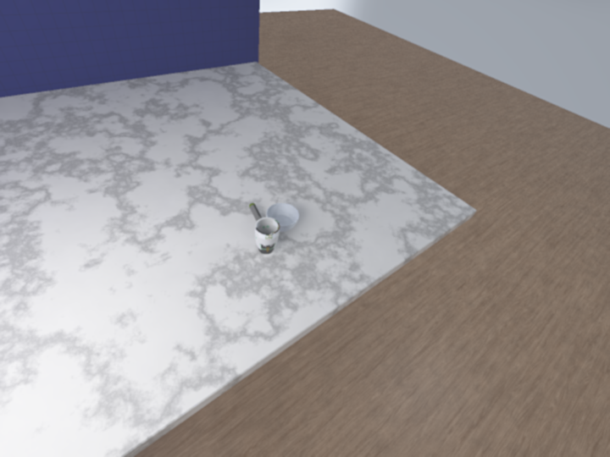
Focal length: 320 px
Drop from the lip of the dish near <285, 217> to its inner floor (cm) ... 3
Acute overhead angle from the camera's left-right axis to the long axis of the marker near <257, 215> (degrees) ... 65
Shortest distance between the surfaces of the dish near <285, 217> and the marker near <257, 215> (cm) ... 1
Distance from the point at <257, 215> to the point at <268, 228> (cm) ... 8
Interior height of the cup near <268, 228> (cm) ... 7
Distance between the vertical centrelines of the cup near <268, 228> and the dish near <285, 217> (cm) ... 9
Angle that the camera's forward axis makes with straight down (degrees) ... 44
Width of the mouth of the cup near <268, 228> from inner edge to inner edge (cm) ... 4
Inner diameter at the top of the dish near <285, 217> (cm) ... 7
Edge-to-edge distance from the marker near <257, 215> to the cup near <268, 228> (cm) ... 3
